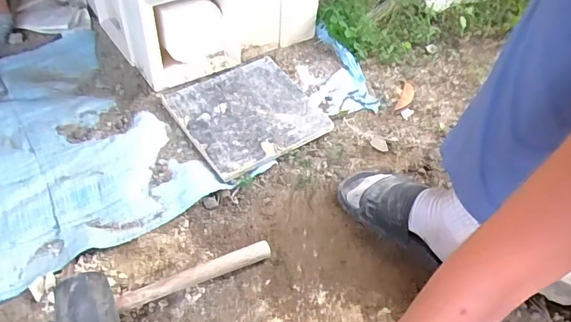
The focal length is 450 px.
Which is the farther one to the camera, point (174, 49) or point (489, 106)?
point (174, 49)

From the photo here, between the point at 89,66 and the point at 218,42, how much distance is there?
27.6 cm

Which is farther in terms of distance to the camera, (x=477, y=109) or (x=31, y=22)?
(x=31, y=22)

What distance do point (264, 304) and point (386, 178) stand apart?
0.28 meters

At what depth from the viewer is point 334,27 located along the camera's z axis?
1011mm

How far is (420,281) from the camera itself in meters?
0.65

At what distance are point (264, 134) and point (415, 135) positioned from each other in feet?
1.01

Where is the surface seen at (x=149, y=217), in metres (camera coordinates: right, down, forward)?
(-0.218, 0.090, 0.714)

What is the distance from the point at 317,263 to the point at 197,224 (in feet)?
0.66

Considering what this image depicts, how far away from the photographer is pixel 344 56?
1030 mm

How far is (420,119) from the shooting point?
0.93 metres

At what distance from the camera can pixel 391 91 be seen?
98.9 cm

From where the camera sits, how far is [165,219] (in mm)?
713

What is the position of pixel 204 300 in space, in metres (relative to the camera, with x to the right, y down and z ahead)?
(-0.113, 0.194, 0.621)

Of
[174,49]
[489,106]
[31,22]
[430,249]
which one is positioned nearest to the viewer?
[489,106]

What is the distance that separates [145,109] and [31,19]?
415 millimetres

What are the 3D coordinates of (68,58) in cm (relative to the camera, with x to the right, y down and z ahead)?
(-46.3, -21.8, 95.3)

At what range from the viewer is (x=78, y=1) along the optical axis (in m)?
1.04

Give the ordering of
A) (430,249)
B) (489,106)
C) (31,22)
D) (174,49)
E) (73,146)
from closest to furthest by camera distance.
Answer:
(489,106) < (430,249) < (73,146) < (174,49) < (31,22)

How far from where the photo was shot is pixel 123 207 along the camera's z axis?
713mm

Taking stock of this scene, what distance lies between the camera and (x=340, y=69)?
100.7cm

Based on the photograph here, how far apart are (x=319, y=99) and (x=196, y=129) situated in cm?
26.9

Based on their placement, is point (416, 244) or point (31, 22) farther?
point (31, 22)
